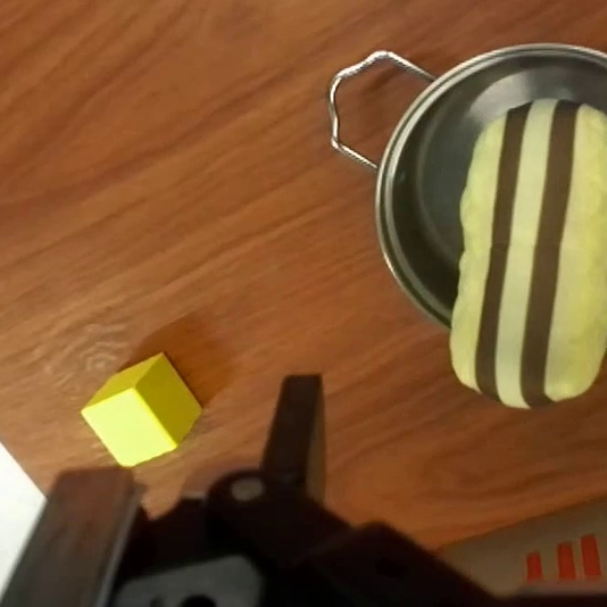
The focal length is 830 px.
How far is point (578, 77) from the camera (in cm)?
24.2
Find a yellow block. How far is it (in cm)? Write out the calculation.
Position in the image: (140, 412)
Endpoints: (102, 442), (185, 383)
Apparent size = √((185 - 102)² + (442 - 383)²) = 102 px
Real size ≈ 3.9 cm
Distance from the camera = focal length × real size / apparent size = 830 × 3.9 / 102 = 31.7 cm
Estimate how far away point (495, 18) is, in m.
0.262
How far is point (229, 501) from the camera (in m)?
0.111
